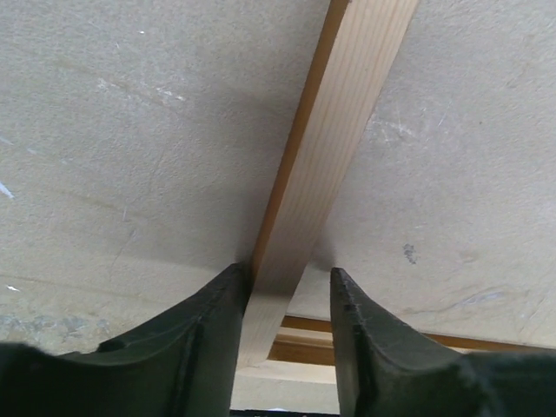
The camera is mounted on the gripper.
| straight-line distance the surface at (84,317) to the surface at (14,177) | 72 millimeters |
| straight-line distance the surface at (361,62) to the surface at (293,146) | 31 millimeters |
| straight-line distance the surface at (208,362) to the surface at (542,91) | 123 millimeters |
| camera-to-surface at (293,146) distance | 113 millimeters |
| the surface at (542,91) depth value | 108 millimeters |
